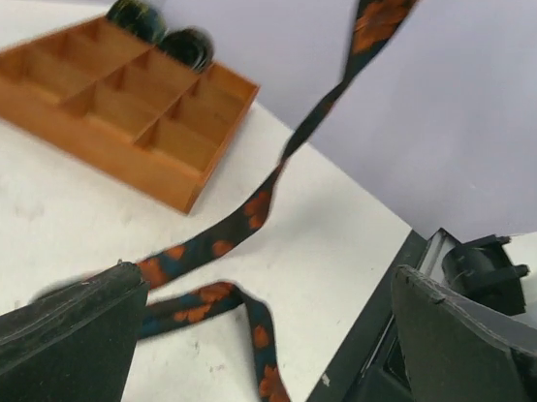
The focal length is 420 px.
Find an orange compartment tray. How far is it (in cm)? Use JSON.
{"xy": [84, 132], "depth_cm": 43.8}
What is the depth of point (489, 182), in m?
0.724
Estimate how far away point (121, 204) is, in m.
0.443
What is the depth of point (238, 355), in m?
0.382
